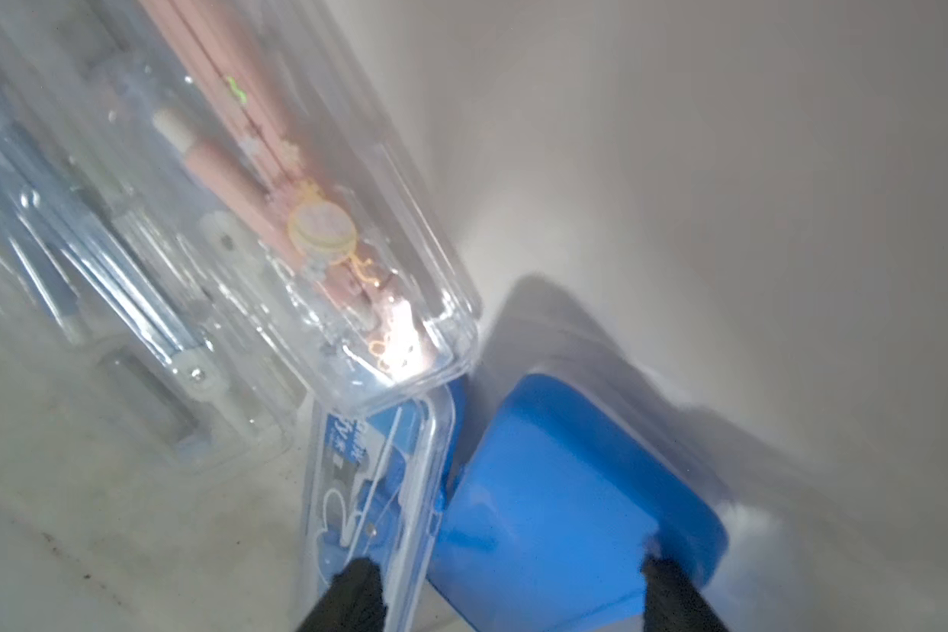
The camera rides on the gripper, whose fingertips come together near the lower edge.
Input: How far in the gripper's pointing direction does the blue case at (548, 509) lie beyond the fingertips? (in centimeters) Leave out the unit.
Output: 1.7
